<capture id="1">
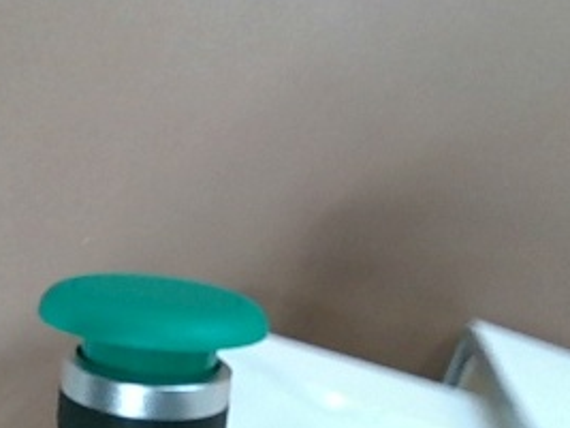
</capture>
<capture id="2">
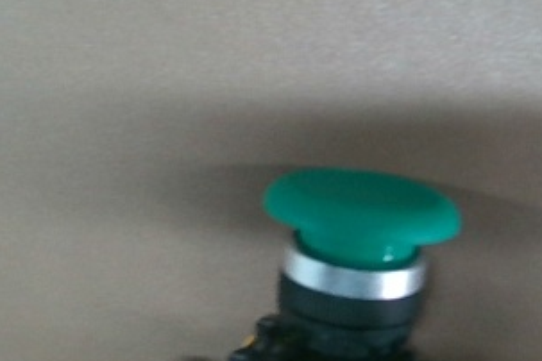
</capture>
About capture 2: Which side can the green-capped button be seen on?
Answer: right
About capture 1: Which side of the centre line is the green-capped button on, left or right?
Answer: left
